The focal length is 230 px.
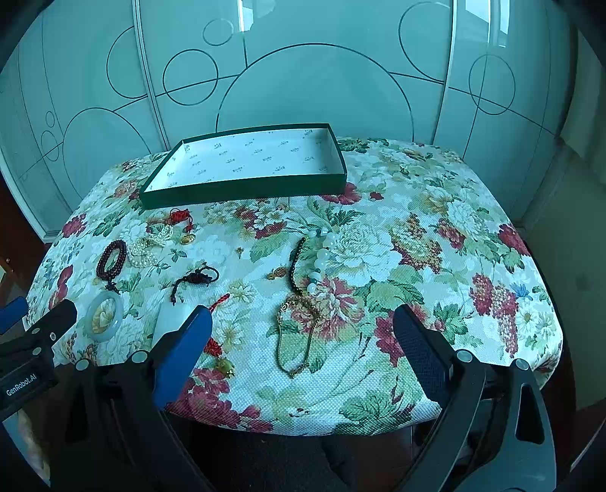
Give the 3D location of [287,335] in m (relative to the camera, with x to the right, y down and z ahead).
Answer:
(-0.014, 0.082, 0.199)

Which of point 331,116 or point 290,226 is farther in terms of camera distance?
point 331,116

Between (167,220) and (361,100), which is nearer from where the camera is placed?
(167,220)

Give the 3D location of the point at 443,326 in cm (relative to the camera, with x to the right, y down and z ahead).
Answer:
(14.0, 8.2, 19.2)

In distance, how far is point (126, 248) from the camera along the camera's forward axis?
27.5 centimetres

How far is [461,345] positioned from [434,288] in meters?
0.07

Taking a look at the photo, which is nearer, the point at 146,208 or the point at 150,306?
the point at 150,306

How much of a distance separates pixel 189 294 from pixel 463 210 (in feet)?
1.32

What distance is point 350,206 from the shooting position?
31.4cm

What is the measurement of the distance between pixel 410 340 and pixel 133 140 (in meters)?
0.76

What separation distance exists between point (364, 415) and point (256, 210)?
0.27 meters

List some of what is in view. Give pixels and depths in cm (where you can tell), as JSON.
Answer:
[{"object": "bead-and-chain necklace", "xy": [300, 298]}, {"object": "floral tablecloth", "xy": [435, 246], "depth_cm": 26.2}]

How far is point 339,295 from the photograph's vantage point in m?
0.22

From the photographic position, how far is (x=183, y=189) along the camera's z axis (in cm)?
30.5

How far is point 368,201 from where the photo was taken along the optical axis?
0.32m

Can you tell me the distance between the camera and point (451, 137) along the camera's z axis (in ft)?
1.64

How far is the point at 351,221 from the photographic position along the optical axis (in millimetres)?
293

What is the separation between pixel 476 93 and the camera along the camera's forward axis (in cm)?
39.9
